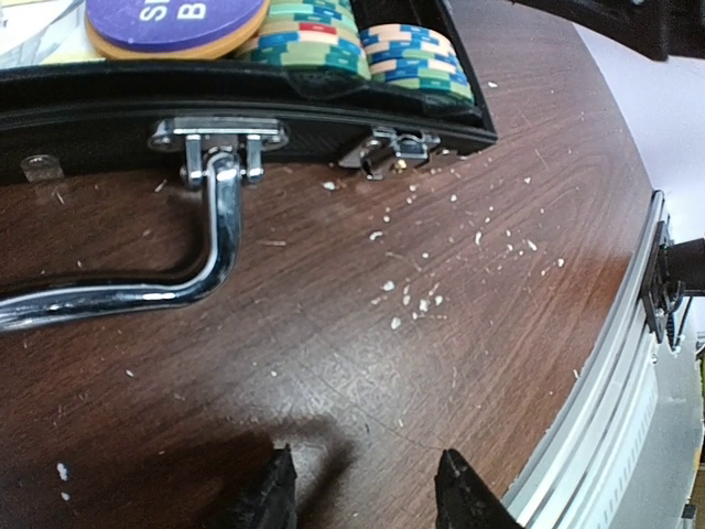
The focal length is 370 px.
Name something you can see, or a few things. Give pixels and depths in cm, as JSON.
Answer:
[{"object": "ribbed metal strip", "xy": [593, 420], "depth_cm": 20.2}, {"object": "purple disc", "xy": [176, 21], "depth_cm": 6.1}]

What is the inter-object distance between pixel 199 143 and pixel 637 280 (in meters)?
0.372

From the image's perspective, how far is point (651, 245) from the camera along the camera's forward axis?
1.125 feet

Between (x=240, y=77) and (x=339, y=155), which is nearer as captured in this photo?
(x=240, y=77)

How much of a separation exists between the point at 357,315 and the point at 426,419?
4.8cm

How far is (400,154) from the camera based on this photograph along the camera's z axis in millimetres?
104

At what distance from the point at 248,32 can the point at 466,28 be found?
0.194 meters

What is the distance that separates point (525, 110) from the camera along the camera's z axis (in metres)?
0.218

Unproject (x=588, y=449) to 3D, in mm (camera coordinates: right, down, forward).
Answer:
(149, 114, 194)

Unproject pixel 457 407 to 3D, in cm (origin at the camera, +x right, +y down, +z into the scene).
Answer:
(3.8, 5.3, 13.8)

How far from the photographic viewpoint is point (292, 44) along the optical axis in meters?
0.076

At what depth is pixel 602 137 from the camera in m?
0.311

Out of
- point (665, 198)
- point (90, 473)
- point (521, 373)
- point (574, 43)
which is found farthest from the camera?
point (665, 198)

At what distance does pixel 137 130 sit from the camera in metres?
0.070

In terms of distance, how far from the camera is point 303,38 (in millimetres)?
77

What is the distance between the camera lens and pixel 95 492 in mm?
69

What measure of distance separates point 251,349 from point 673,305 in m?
0.448

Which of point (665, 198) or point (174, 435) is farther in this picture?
point (665, 198)
